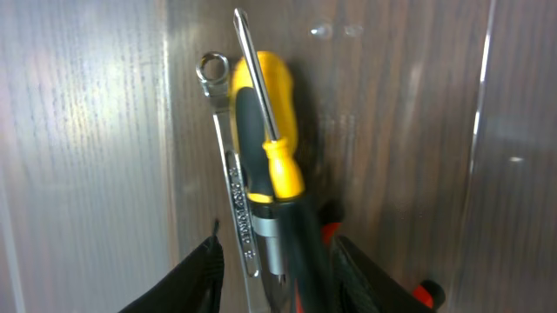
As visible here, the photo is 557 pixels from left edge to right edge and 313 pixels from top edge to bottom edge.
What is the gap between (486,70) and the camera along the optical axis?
140 millimetres

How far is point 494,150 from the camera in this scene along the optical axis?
0.147 metres

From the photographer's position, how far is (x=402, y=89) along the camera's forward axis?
0.468 feet

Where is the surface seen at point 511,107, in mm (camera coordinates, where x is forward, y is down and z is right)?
(143, -25, 121)

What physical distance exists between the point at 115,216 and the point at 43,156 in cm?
5.1

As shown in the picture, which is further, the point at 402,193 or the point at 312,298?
the point at 402,193

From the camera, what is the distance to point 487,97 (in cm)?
14.2

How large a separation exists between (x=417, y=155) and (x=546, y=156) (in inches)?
2.69

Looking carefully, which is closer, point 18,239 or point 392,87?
point 392,87

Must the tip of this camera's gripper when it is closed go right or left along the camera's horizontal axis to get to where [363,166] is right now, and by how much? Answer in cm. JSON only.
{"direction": "right", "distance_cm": 4.6}

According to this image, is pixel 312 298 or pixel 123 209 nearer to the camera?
pixel 312 298

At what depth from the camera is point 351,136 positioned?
147 millimetres

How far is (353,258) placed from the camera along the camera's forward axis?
7.7 cm

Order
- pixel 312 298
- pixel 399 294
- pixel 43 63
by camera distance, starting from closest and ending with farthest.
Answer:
pixel 399 294
pixel 312 298
pixel 43 63

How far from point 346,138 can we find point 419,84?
1.77 inches

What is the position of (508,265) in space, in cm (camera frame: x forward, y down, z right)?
(15.8, 6.2, 13.2)

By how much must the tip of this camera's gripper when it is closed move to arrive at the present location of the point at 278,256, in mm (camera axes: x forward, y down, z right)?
(35, 12, 1)

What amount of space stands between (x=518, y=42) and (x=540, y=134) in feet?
0.161

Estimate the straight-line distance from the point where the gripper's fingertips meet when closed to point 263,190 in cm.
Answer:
3.5

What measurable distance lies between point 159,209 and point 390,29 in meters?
0.155

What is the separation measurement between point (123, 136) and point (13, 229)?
0.297 feet

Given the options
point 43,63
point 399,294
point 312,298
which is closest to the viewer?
point 399,294

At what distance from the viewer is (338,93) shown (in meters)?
0.144

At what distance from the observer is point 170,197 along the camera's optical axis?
0.520 feet

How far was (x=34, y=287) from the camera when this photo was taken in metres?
0.171

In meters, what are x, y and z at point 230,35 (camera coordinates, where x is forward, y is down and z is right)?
(0.141, -0.060, -0.023)

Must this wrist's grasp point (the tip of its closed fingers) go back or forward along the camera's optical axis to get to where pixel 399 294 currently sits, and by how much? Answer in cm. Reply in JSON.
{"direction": "back", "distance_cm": 3.3}
